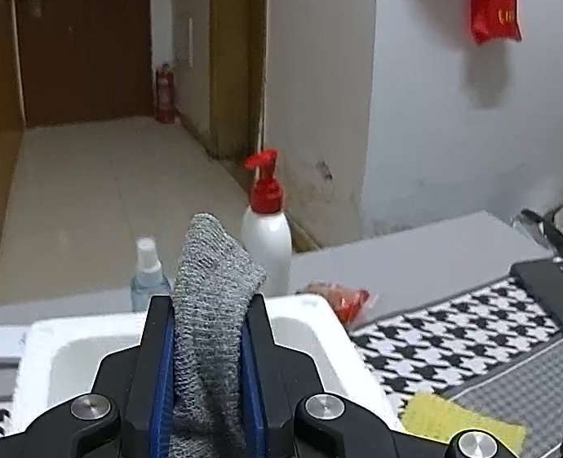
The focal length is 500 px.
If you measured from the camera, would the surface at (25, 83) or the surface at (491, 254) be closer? the surface at (491, 254)
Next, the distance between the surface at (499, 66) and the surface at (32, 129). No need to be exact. about 327 centimetres
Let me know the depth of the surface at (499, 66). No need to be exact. about 165 centimetres
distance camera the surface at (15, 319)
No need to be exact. about 49 centimetres
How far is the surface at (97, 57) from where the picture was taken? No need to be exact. about 348 centimetres
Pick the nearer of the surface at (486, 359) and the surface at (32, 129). the surface at (486, 359)
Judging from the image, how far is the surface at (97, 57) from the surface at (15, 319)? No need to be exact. about 348 centimetres
